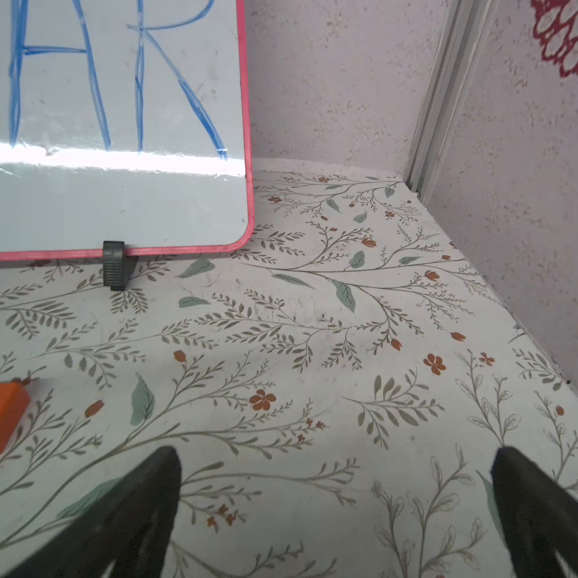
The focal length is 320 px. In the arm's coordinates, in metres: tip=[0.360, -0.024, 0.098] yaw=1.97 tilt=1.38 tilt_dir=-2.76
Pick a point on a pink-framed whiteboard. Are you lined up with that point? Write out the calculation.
Pink-framed whiteboard: pixel (109, 151)
Going straight down, the gripper lands at: (315, 563)
Gap right in the picture: about -0.172 m
Gap up in the picture: about 0.199 m
Picture right, in the arm's axes = (cos(yaw), sin(yaw)) = (cos(1.97), sin(1.97)) = (-0.389, 0.921)
Picture up, in the arm's axes = (-sin(yaw), cos(yaw)) = (-0.921, -0.389)
Move = gap right * picture right + gap up * picture up = -0.172 * (-0.389, 0.921) + 0.199 * (-0.921, -0.389) = (-0.116, -0.236) m
Goal = tip + move = (0.360, -0.024) + (-0.116, -0.236) = (0.244, -0.260) m
Distance to move = sqrt((-0.116)^2 + (-0.236)^2) = 0.263 m
Lined up (within 0.02 m)? 0.263 >= 0.02, so no
